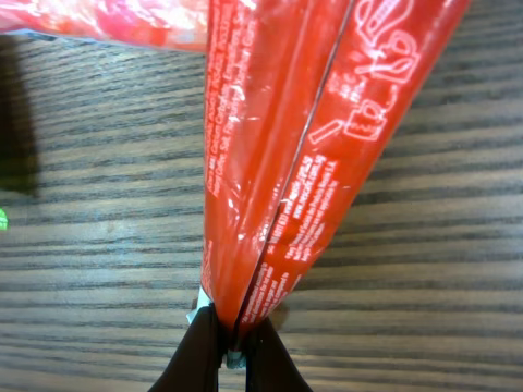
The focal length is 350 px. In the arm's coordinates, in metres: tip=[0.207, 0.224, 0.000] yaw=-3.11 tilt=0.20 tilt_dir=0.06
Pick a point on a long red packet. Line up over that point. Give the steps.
Long red packet: pixel (318, 66)
Going straight down, the gripper lands at: (233, 324)
Gap right in the image ~ 0.015 m
Gap up in the image ~ 0.067 m
Image right, in the arm's axes = (cos(yaw), sin(yaw)) = (cos(-3.11), sin(-3.11)) = (-1.000, -0.032)
Image up, in the arm's axes = (-sin(yaw), cos(yaw)) = (0.032, -1.000)
Move = gap right * image right + gap up * image up = 0.015 * (-1.000, -0.032) + 0.067 * (0.032, -1.000) = (-0.013, -0.067) m
Goal = tip + move = (0.207, 0.224) + (-0.013, -0.067) = (0.194, 0.157) m
Length of the move = sqrt((-0.013)**2 + (-0.067)**2) = 0.068 m
Already lined up (within 0.02 m)? 0.068 >= 0.02, so no
